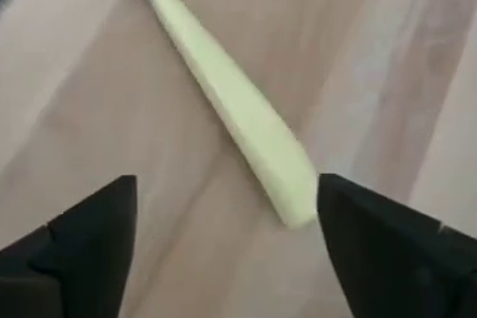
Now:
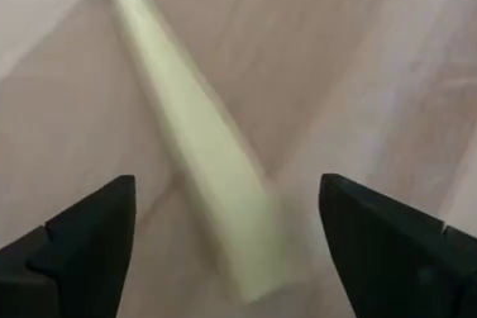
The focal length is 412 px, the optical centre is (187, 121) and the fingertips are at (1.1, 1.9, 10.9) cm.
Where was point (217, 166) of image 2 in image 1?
[254, 133]
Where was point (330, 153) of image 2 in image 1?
[340, 111]
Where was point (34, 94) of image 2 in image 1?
[98, 90]
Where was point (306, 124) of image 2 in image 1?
[319, 91]
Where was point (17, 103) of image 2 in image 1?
[85, 99]
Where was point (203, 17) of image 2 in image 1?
[224, 7]
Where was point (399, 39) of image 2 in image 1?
[385, 10]
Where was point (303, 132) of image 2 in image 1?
[317, 97]
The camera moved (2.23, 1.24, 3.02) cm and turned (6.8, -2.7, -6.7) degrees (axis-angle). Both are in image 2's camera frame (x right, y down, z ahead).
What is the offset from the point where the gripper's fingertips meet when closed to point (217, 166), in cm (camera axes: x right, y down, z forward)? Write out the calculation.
Match in image 1: (254, 133)
Lens distortion: small
Corrected for the turn = (254, 133) rotated by (-6.8, 2.7, 6.7) degrees = (270, 192)
Parallax in x = 270 − 217 = 53 px
Pixels from centre = 270 − 187 = 83 px
Depth = (focal length × move right − pixels from centre × move ahead) / parallax = (412 × 2.23 − 83 × 3.02) / 53 = (918.76 − 250.66) / 53 = 668.1 / 53 = 12.6 cm
Right of the camera = (x − centre x) × depth / focal length = (217 − 187) × 12.6 / 412 = 0.9 cm
Down from the camera = (y − centre y) × depth / focal length = (166 − 121) × 12.6 / 412 = 1.4 cm
Offset = (right, down, depth) − fingertips = (0.9, 1.4, 12.6) − (1.1, 1.9, 10.9) = (-0.2, -0.5, 1.7) cm
Is that point where the fingertips would close? no
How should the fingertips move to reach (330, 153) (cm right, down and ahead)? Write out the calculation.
Match in image 1: (340, 111)
Lens distortion: small
Corrected for the turn = (340, 111) rotated by (-6.8, 2.7, 6.7) degrees = (361, 180)
Parallax in x = 361 − 330 = 31 px
Pixels from centre = 361 − 187 = 174 px
Depth = (focal length × move right − pixels from centre × move ahead) / parallax = (412 × 2.23 − 174 × 3.02) / 31 = (918.76 − 525.48) / 31 = 393.28 / 31 = 12.7 cm
Right of the camera = (x − centre x) × depth / focal length = (330 − 187) × 12.7 / 412 = 4.4 cm
Down from the camera = (y − centre y) × depth / focal length = (153 − 121) × 12.7 / 412 = 1.0 cm
Offset = (right, down, depth) − fingertips = (4.4, 1.0, 12.7) − (1.1, 1.9, 10.9) = (3.3, -0.9, 1.8) cm
Is that point where the fingertips would close? no
